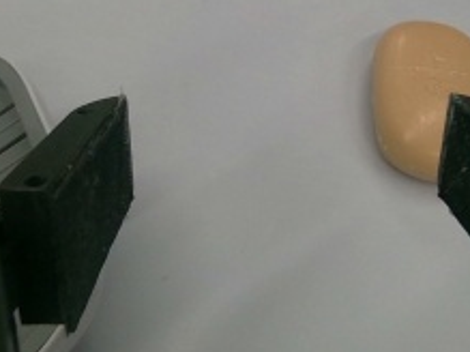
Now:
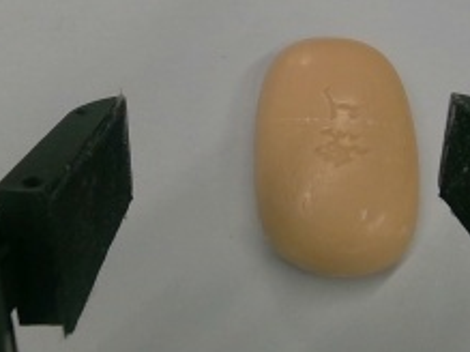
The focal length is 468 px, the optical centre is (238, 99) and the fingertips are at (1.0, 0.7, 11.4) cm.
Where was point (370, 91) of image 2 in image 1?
[460, 61]
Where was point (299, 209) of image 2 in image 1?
[407, 137]
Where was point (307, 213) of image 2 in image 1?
[414, 141]
